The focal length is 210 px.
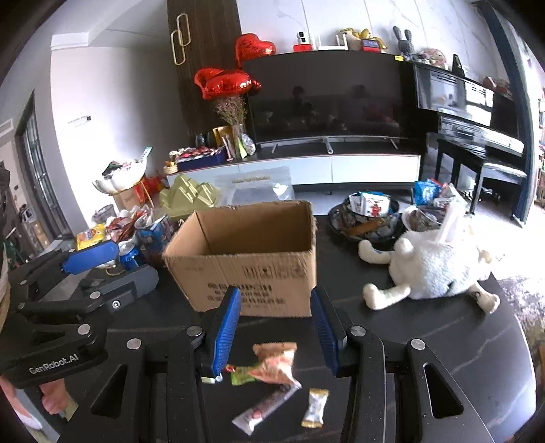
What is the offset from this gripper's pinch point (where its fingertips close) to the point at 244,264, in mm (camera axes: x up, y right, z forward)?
(-3, -42, 144)

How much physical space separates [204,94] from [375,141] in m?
1.414

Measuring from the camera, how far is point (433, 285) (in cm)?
28.3

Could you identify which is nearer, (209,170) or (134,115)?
(209,170)

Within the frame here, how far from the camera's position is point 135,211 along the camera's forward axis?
0.589m

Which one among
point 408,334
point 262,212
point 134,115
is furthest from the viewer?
point 134,115

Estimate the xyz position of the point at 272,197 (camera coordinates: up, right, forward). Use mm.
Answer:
(95, -8, 524)

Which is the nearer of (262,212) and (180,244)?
(180,244)

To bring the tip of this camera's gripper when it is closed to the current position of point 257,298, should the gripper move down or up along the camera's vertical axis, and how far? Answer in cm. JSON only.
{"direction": "down", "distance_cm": 6.3}

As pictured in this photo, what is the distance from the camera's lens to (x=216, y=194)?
0.541 m

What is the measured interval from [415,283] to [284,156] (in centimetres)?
123.3

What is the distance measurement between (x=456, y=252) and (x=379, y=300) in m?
0.171

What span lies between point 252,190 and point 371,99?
1.385 m

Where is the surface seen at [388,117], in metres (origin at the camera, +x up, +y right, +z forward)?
(0.914, 0.873, 1.274)

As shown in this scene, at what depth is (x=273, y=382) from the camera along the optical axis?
23.2 cm

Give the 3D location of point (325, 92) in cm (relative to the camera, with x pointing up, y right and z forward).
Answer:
(104.2, 36.3, 125.8)

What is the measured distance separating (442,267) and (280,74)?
1560 millimetres

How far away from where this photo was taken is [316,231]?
549mm

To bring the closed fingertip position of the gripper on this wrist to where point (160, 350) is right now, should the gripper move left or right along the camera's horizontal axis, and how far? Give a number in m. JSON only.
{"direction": "left", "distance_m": 0.048}

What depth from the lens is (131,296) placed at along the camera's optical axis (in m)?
0.095

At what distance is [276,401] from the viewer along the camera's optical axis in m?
0.217

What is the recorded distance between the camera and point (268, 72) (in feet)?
3.950

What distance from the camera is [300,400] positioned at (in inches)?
8.86

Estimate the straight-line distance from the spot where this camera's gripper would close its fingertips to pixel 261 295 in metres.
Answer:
0.193

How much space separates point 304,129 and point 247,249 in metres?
1.348

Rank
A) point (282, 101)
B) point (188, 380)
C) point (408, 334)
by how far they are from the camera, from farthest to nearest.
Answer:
point (282, 101)
point (408, 334)
point (188, 380)

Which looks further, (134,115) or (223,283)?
(134,115)
